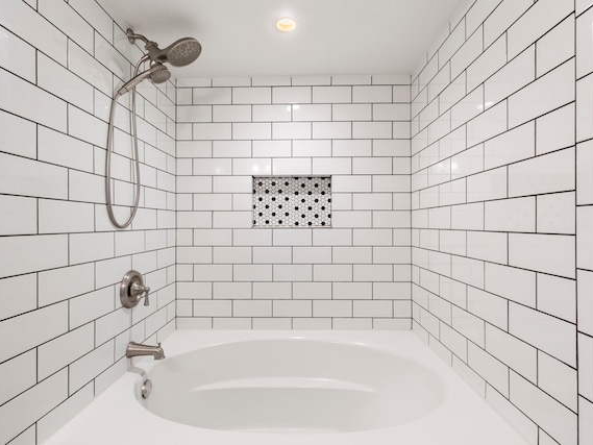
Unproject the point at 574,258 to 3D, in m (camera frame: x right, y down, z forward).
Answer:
(0.63, 0.08, 0.78)

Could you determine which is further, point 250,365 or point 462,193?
point 250,365

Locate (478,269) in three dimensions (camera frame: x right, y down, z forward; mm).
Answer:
(641, 165, 1207)

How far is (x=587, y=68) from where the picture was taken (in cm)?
73

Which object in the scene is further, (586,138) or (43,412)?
(43,412)

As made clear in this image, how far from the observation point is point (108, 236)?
1.32 meters

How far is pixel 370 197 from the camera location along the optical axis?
2005mm

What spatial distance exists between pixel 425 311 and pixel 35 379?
5.27ft

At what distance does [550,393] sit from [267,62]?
5.91 ft

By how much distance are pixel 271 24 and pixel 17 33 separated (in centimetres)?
95

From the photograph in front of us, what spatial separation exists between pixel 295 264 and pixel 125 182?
998 mm

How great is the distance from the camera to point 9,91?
0.86 m

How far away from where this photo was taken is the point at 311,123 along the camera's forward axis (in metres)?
2.00

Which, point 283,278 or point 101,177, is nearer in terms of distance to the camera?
point 101,177

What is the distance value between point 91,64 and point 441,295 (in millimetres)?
1675

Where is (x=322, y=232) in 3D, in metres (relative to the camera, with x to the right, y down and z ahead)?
(0.15, 0.06, 2.01)

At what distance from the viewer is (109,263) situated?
1.33 meters

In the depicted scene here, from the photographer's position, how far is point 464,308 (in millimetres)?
1321

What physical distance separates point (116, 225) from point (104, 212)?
0.22ft

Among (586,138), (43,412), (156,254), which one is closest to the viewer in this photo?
(586,138)

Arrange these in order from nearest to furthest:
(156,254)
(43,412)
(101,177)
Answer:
(43,412) < (101,177) < (156,254)

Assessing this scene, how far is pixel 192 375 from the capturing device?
1.78 m

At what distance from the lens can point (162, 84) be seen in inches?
72.6
